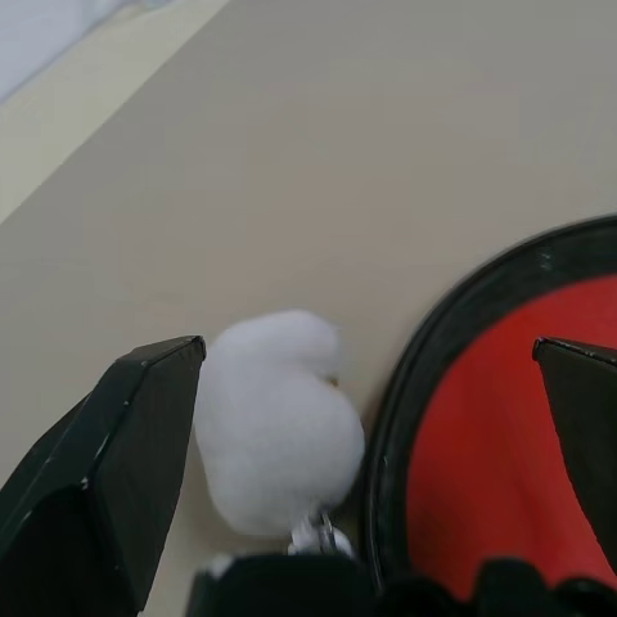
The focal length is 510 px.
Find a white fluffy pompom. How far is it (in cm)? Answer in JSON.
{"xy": [279, 433], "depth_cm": 12.8}
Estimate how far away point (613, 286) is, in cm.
17.1
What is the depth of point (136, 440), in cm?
6.9
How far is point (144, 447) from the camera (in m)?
0.071
